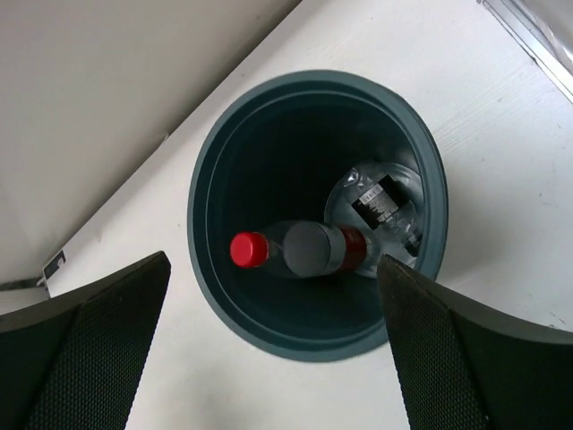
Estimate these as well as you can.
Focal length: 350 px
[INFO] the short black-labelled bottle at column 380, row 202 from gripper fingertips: 11.5 in
